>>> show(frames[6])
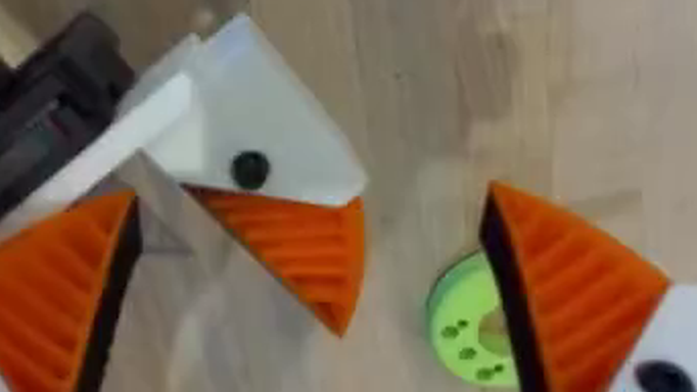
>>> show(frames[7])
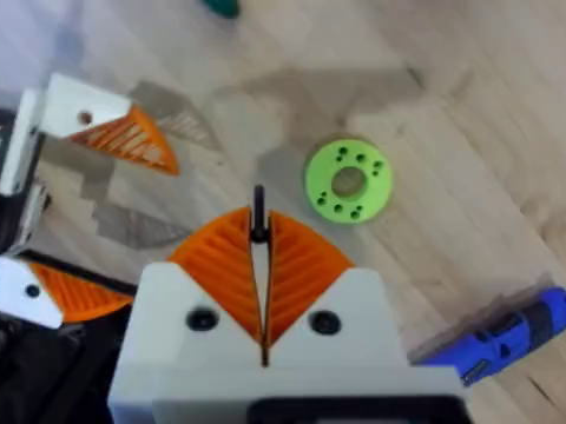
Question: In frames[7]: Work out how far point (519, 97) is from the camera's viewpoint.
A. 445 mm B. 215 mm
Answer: A

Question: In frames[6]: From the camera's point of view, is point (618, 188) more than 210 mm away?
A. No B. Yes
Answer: B

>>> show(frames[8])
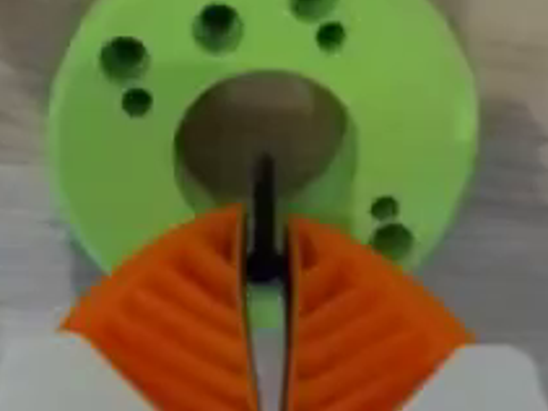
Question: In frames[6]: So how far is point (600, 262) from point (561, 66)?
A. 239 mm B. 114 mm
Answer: A

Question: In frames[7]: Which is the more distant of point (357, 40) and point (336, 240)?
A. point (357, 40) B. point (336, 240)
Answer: B

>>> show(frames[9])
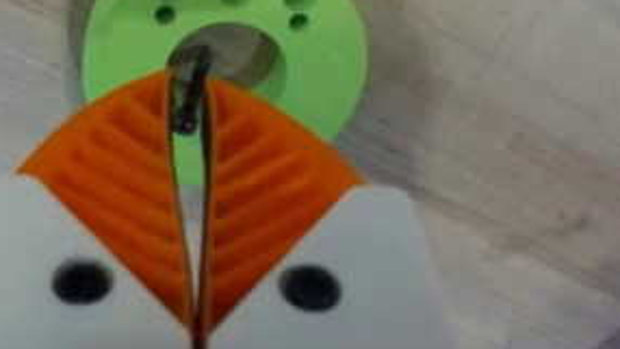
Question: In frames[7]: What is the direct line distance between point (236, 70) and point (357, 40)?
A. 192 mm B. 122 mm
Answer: B

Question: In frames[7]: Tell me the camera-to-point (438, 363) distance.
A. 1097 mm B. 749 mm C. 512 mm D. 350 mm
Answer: C

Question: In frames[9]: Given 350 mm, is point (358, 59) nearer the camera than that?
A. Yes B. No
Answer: A

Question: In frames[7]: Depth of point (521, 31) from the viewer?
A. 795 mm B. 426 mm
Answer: B

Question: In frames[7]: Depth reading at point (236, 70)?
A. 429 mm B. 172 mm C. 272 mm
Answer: A

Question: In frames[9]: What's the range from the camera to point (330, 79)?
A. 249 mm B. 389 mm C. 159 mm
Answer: A

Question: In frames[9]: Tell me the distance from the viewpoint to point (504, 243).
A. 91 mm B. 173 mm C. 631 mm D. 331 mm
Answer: D

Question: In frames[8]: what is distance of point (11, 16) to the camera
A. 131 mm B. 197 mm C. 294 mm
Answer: B

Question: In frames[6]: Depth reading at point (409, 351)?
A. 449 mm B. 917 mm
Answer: A

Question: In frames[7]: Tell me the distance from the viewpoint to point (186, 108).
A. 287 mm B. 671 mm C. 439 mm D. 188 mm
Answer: C

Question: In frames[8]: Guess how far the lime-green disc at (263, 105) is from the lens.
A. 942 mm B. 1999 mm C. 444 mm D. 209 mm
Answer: D

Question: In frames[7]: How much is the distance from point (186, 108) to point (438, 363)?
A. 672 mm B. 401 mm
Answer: B

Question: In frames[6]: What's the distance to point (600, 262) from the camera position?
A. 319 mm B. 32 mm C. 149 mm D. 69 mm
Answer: C

